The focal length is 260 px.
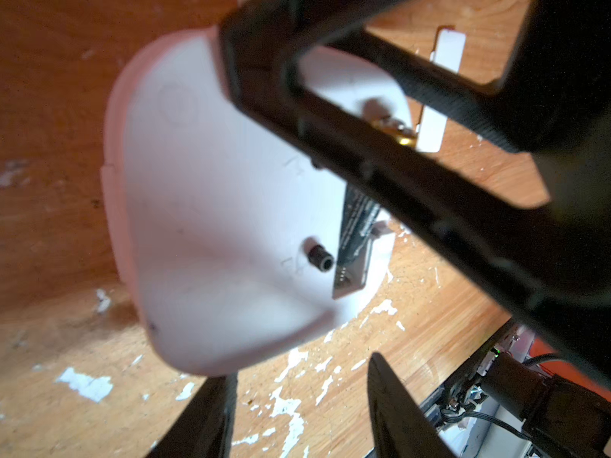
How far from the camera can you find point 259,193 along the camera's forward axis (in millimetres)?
63

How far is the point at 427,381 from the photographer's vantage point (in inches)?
11.84

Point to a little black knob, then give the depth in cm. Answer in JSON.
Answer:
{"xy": [320, 260], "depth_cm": 7.5}

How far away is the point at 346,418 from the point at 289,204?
21.9 cm

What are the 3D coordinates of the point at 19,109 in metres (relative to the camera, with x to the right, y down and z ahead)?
(-0.071, -0.028, 0.062)

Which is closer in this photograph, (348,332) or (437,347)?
(348,332)

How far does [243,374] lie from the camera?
0.136 meters

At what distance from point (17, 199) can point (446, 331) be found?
1.085 feet

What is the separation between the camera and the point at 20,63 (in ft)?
0.196

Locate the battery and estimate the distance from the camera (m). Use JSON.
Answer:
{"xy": [358, 224], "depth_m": 0.079}

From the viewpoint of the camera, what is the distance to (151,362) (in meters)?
0.105

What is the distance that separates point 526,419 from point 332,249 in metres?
0.448

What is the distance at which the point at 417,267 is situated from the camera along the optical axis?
0.199 meters

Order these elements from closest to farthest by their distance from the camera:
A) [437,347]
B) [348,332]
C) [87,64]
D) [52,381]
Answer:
[87,64]
[52,381]
[348,332]
[437,347]

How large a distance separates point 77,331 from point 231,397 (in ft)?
0.184

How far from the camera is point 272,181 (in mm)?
63

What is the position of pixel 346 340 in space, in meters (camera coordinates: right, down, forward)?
(0.028, 0.071, 0.179)

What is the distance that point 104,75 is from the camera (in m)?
0.068

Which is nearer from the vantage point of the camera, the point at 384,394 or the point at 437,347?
the point at 384,394
